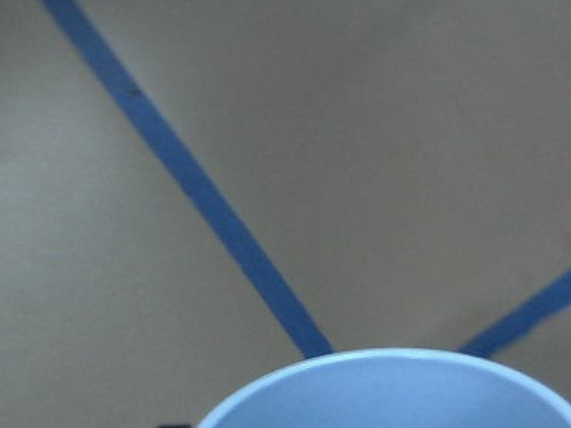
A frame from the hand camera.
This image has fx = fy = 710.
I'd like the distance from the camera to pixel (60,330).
25.3 cm, roughly.
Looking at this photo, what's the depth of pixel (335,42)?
24.3 cm from the camera.
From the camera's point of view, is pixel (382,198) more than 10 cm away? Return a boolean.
true
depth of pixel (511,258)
Somewhere near 24.2 cm.
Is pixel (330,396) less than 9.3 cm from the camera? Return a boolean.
false
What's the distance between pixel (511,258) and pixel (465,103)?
Just about 5.6 cm.
